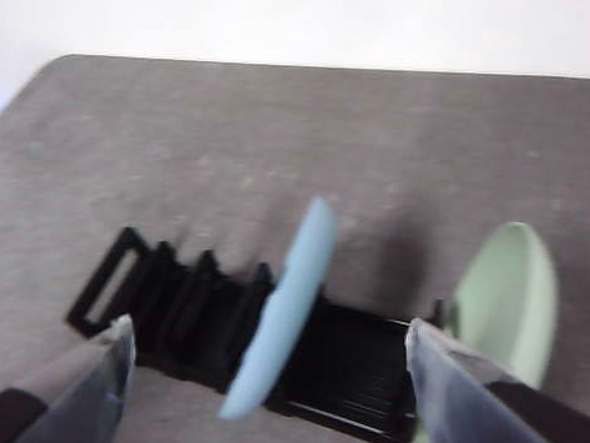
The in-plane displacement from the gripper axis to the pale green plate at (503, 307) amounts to 17.5 cm to the right and 13.9 cm down.
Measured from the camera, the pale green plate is 42.8 cm away.
